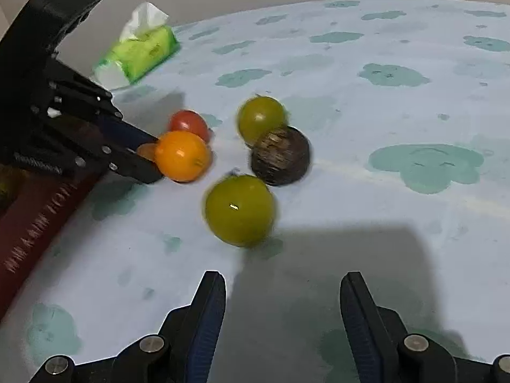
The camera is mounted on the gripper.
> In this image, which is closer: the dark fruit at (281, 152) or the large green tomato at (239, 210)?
The large green tomato
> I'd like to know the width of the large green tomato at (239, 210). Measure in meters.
0.035 meters
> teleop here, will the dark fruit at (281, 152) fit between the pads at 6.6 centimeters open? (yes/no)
Yes
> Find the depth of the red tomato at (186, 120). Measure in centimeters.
24.1 centimeters
